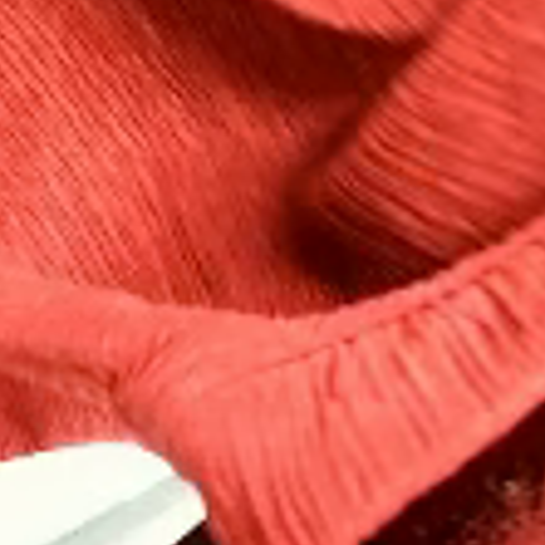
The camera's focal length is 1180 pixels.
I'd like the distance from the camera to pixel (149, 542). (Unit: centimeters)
Roughly 32.1 centimeters
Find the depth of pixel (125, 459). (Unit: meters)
Roughly 0.313 meters
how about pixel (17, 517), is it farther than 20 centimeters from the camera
Yes
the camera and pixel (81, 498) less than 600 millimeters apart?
Yes
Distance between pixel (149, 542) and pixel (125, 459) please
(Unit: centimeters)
Roughly 2.6 centimeters
